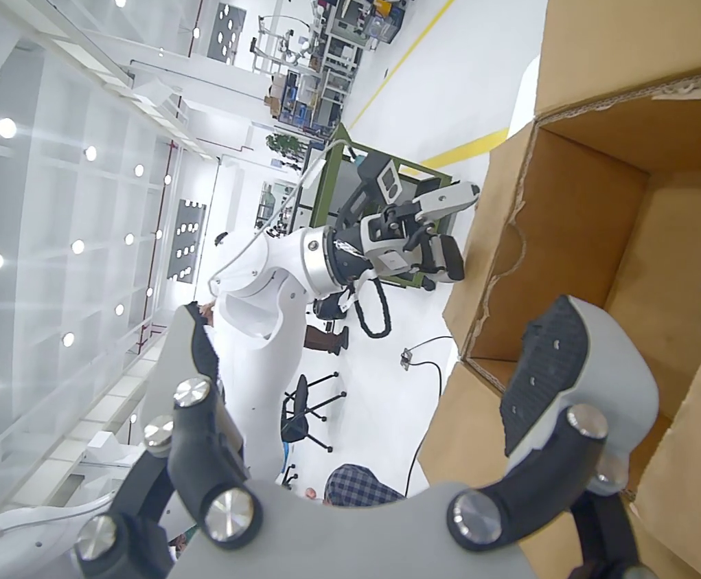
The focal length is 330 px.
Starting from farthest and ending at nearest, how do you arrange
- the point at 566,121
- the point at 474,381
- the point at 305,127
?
the point at 305,127, the point at 474,381, the point at 566,121

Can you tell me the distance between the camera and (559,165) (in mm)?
277

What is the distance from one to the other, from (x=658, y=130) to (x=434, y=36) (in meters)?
3.225

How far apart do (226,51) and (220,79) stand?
85.0 centimetres

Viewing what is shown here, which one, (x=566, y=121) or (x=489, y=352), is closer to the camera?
(x=566, y=121)

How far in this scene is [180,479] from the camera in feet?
0.219

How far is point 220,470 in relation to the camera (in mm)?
68

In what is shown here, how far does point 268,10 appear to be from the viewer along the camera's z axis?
5252mm

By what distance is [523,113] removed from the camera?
0.519m

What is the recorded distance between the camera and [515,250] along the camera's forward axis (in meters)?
0.294

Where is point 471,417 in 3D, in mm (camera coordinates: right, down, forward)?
(108, 116, 288)

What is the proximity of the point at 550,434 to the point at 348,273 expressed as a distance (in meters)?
0.283

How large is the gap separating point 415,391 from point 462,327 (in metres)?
1.729

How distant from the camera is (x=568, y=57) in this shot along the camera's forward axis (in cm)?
22.9

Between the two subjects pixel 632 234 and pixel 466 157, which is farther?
pixel 466 157

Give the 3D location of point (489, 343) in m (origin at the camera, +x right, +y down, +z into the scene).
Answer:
(0.135, 0.053, 0.314)

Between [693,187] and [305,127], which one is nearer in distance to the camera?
[693,187]

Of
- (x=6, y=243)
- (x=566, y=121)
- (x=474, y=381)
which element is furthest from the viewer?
(x=6, y=243)

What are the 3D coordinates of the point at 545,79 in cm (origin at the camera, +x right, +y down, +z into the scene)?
(16.1, -17.5, 25.4)

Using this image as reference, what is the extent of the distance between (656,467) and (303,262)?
302 mm

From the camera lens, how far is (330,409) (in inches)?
132.24

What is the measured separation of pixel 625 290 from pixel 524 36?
6.132ft

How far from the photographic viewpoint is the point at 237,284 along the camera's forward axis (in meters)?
0.339
